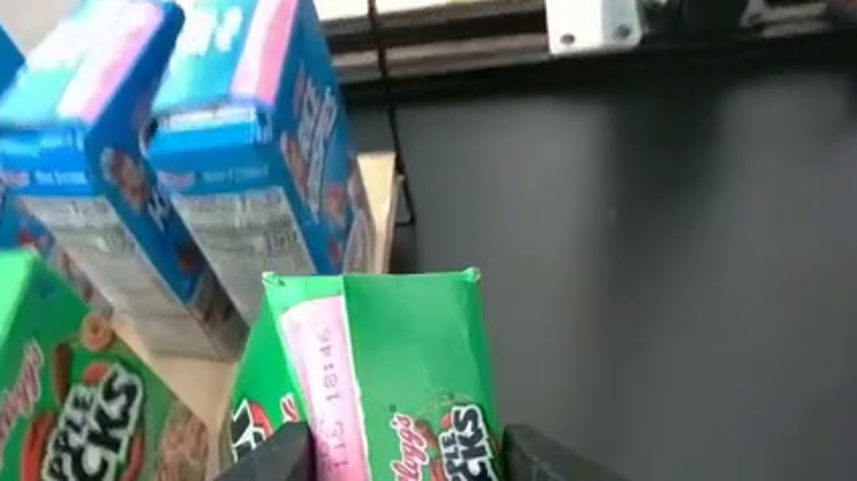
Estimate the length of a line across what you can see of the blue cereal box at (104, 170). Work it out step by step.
Physical size ≈ 11.6 cm
Endpoints: (73, 10), (136, 330)
Size in pixels = √((136 - 73)² + (330 - 10)²) = 326 px
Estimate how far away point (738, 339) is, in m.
0.284
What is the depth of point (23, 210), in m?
0.259
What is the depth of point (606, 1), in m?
0.394
